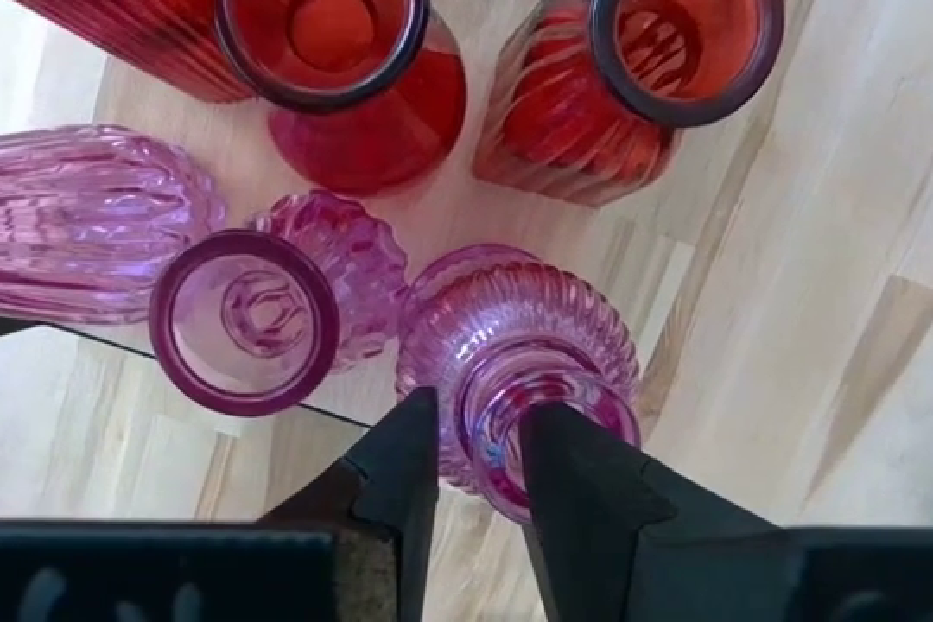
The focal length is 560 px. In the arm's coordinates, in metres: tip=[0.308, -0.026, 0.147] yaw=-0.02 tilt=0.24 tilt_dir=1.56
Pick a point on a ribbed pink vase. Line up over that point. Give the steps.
Ribbed pink vase: pixel (38, 222)
Where the gripper would land: (487, 413)
Gap right in the image ≈ -0.111 m
Gap up in the image ≈ 0.039 m
Image right, in the arm's axes = (cos(yaw), sin(yaw)) = (cos(-0.02), sin(-0.02)) = (1.000, -0.020)
Image up, in the arm's axes = (-sin(yaw), cos(yaw)) = (0.020, 1.000)
Move = gap right × image right + gap up × image up = -0.111 × (1.000, -0.020) + 0.039 × (0.020, 1.000) = (-0.110, 0.041) m
New position = tip + move = (0.308, -0.026) + (-0.110, 0.041) = (0.198, 0.015) m
Length of the move = √((-0.110)² + 0.041²) = 0.117 m
Lined up to begin with (within 0.02 m)? 0.117 ≥ 0.02, so no
